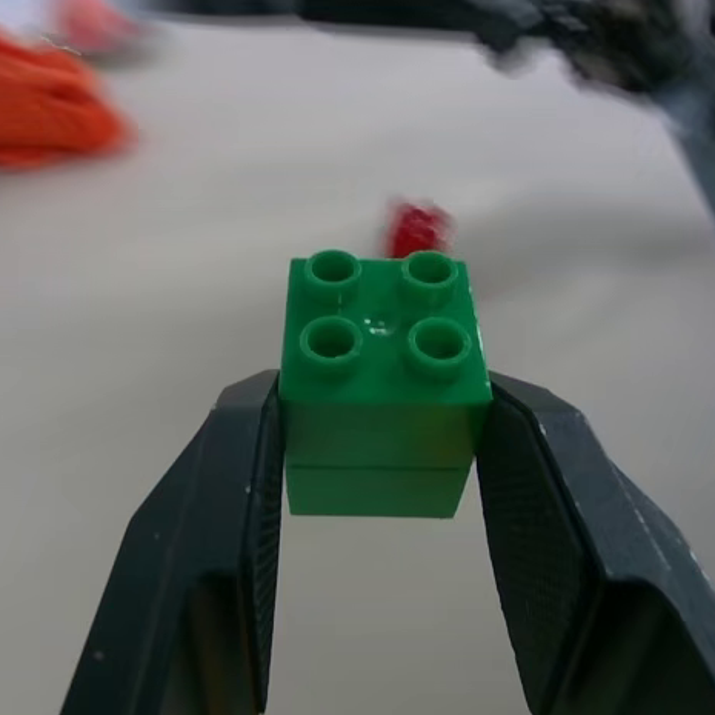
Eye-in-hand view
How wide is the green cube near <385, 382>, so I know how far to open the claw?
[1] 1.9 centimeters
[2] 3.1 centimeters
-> [2]
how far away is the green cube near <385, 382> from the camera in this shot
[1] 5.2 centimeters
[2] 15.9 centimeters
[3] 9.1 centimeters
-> [3]
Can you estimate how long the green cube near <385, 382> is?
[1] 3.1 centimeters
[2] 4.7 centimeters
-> [2]
